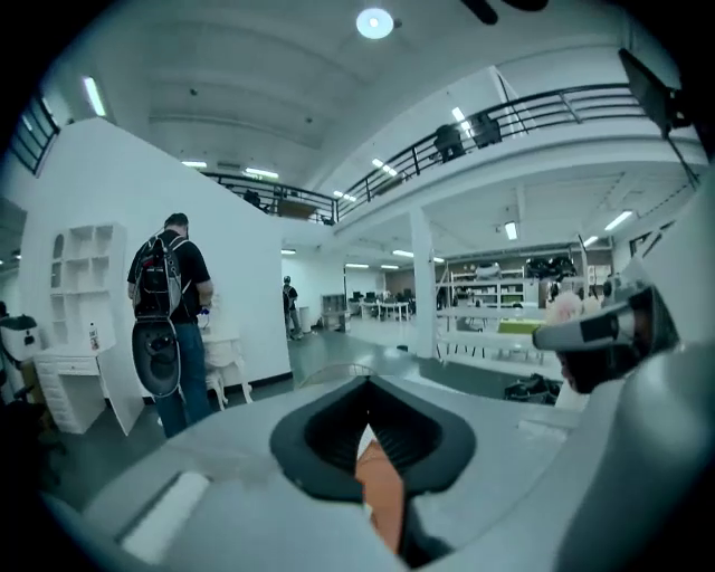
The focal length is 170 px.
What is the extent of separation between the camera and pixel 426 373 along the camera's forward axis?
199.4 centimetres

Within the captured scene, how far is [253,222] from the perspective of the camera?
1.717m

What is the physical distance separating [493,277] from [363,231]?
99.02 inches

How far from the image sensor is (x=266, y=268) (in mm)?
1844

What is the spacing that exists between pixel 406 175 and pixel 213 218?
10.110 ft

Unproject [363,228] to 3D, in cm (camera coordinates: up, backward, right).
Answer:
(126.5, -331.9, 1.1)

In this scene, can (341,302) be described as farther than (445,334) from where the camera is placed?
Yes

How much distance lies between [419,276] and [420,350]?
3.805ft

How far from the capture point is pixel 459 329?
2.713 m

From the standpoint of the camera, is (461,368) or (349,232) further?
(349,232)

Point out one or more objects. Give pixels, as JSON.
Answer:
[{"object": "orange box", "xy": [387, 492]}]

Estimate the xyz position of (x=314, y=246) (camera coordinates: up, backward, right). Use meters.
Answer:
(1.341, -4.933, -1.482)

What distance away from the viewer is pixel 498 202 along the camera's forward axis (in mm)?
2277

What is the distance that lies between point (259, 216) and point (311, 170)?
4736mm

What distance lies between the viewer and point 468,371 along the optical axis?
6.251ft

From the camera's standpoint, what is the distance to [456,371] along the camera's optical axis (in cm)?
195.4

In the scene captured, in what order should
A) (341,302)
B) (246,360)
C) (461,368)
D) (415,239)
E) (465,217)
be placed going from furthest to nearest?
(341,302)
(465,217)
(415,239)
(461,368)
(246,360)

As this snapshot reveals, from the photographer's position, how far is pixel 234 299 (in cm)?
158.3
